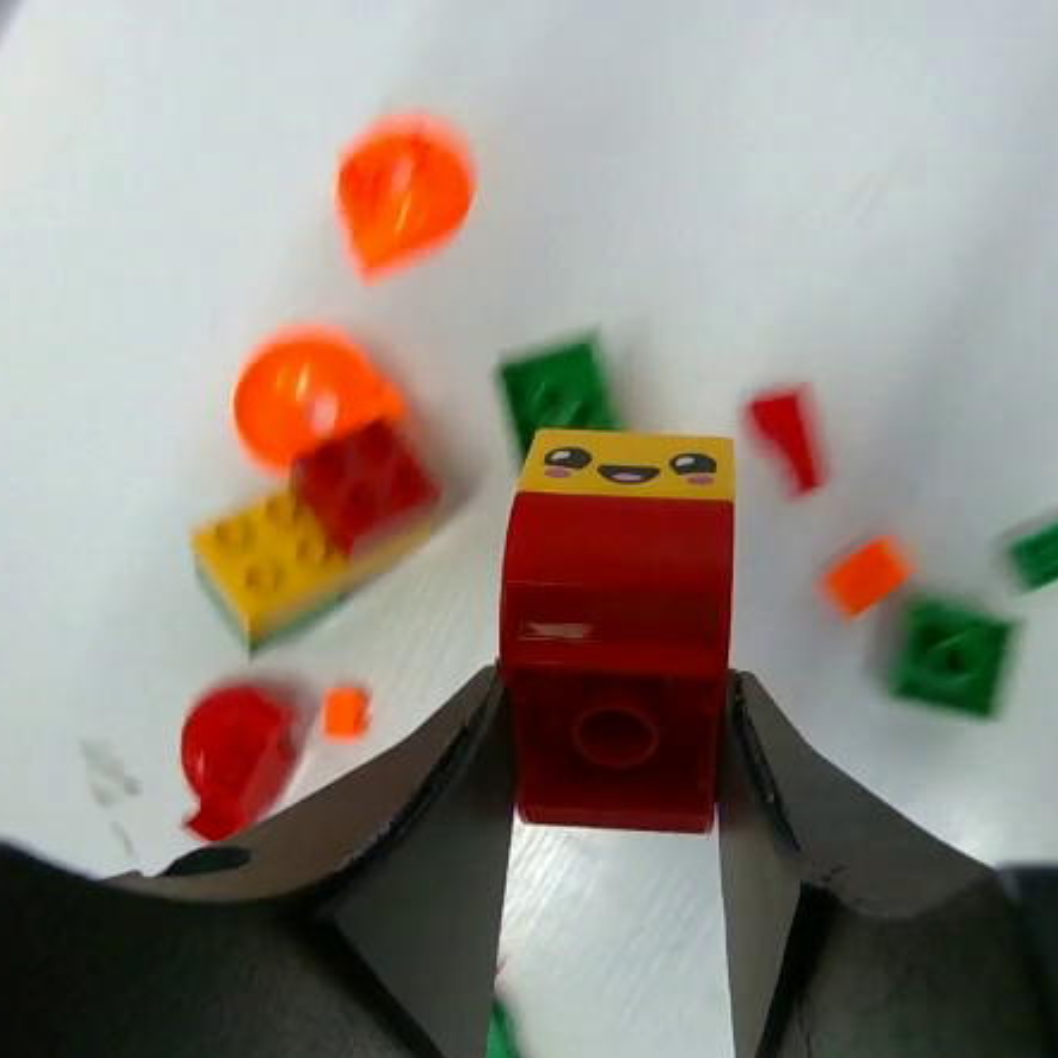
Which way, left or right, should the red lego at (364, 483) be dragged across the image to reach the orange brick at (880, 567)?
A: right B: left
A
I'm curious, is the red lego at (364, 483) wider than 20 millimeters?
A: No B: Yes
B
